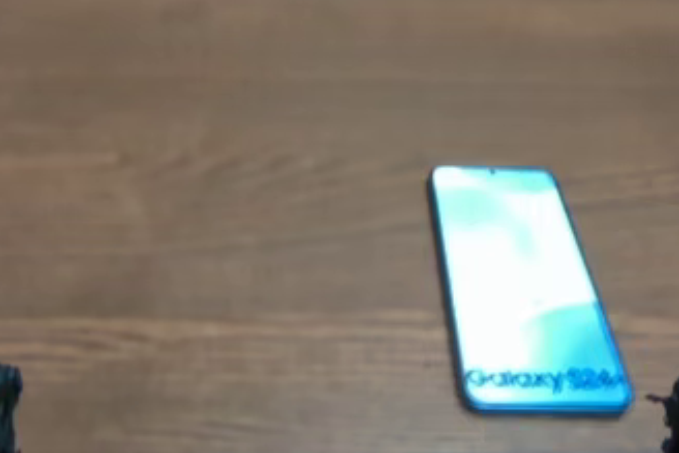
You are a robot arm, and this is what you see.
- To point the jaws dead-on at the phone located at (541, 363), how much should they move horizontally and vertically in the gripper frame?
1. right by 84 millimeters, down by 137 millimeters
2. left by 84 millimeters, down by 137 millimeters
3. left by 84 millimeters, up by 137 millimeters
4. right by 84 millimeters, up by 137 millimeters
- 1. right by 84 millimeters, down by 137 millimeters
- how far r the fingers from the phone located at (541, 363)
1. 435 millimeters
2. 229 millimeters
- 2. 229 millimeters
